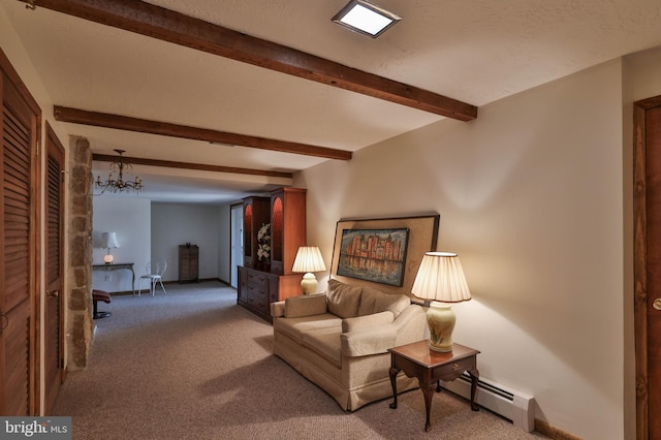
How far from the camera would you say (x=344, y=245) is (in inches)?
174

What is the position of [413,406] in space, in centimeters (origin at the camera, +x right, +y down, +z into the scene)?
(67, 150, 279)

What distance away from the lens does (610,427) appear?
6.84 ft

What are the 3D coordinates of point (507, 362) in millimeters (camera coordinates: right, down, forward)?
(1349, 1081, 2646)

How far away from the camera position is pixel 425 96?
259cm

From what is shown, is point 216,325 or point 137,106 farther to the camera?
point 216,325

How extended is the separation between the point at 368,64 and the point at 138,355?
3.94m

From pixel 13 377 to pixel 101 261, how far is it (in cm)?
692

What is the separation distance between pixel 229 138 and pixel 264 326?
9.42ft

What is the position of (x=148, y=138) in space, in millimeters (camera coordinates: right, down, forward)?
(-2019, -898, 3850)

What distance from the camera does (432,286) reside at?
8.65ft

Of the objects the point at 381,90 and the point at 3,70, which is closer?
the point at 3,70

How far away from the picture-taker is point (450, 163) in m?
3.16

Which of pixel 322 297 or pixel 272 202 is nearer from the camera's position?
pixel 322 297

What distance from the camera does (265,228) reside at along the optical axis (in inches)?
244

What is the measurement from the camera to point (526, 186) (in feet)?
8.43

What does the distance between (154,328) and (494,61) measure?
5312 mm

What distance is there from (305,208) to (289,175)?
2.74ft

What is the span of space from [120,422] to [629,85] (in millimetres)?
4120

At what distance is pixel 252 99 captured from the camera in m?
2.78

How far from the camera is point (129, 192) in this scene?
7195 millimetres

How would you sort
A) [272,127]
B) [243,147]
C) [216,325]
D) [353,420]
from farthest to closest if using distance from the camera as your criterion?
1. [216,325]
2. [243,147]
3. [272,127]
4. [353,420]

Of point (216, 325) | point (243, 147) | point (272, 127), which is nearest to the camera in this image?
point (272, 127)
